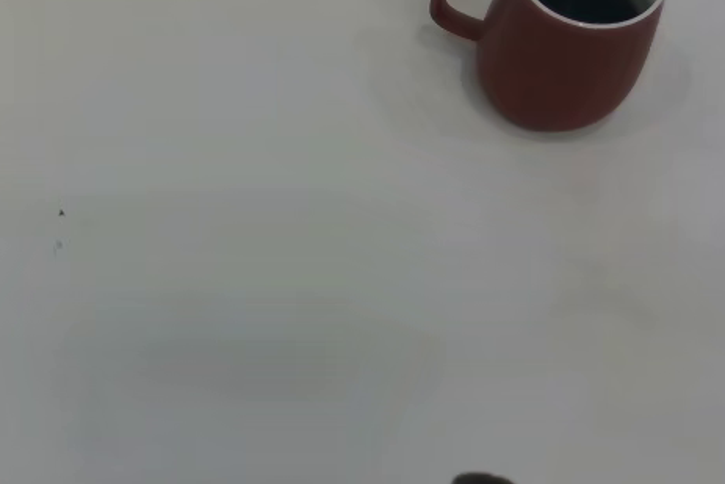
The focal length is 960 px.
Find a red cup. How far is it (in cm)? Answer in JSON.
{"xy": [559, 38], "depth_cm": 51.1}
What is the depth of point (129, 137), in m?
0.578
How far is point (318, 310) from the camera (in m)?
0.524
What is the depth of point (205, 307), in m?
0.527
